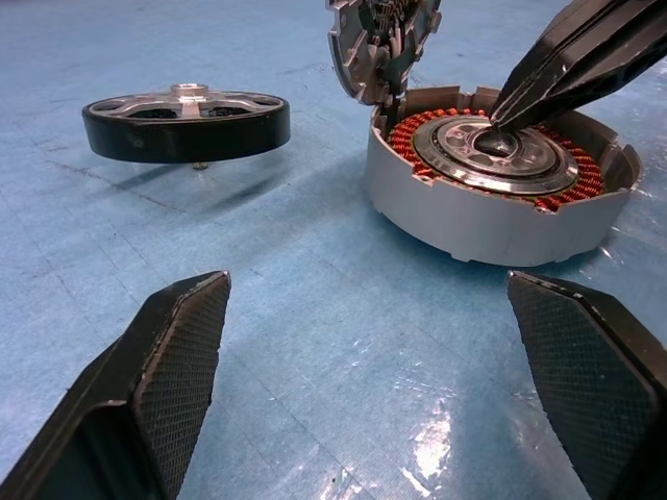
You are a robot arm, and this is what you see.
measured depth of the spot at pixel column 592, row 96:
135 mm
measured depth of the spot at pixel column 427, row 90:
174 mm
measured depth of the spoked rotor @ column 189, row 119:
137 mm
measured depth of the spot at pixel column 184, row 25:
332 mm
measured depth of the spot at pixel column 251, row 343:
118 mm
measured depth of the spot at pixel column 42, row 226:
151 mm
